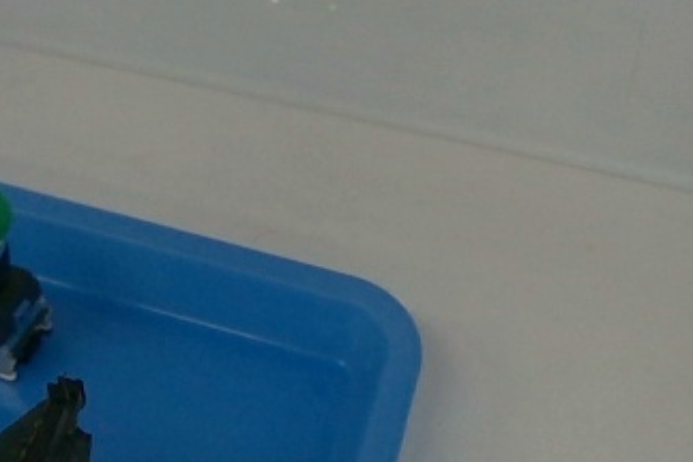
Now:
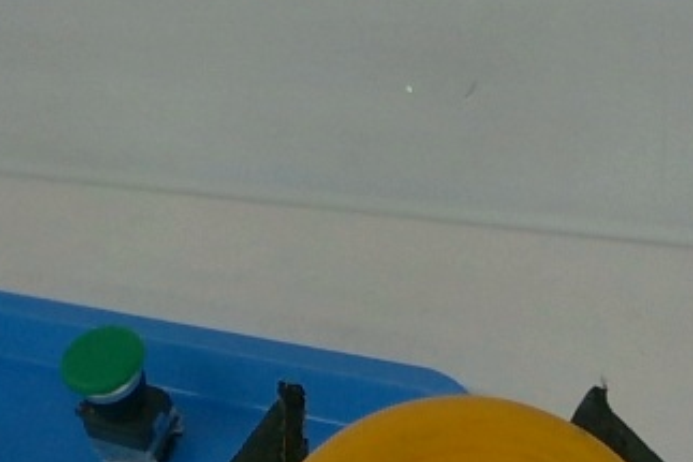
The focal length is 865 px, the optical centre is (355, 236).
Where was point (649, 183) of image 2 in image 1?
[615, 105]
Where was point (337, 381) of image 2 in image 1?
[251, 283]
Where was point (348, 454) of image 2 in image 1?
moved
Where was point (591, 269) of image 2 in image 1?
[544, 192]
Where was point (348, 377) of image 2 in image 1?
[266, 279]
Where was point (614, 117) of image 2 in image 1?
[589, 23]
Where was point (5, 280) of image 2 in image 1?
out of view
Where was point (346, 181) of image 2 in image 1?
[272, 64]
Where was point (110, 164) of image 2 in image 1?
out of view
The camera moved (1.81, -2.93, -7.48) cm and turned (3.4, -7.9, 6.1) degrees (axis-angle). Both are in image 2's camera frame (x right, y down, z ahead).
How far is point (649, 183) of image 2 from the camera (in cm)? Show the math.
Same point in image 1: (615, 105)
Lens distortion: small
Without the rotation = (615, 105) rotated by (-3.4, 7.9, -6.1) degrees = (735, 117)
Parallax in x = 735 - 649 = 86 px
Pixels from centre = 735 - 355 = 380 px
Depth = (focal length * move right - pixels from centre * move ahead) / parallax = (865 * 1.81 - 380 * (-7.48)) / 86 = (1565.65 - (-2842.4)) / 86 = 4408.05 / 86 = 51.3 cm
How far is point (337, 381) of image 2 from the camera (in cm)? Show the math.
Same point in image 1: (251, 283)
Lens distortion: small
Without the rotation = (251, 283) rotated by (-3.4, 7.9, -6.1) degrees = (379, 339)
Parallax in x = 379 - 337 = 42 px
Pixels from centre = 379 - 355 = 24 px
Depth = (focal length * move right - pixels from centre * move ahead) / parallax = (865 * 1.81 - 24 * (-7.48)) / 42 = (1565.65 - (-179.52)) / 42 = 1745.17 / 42 = 41.6 cm
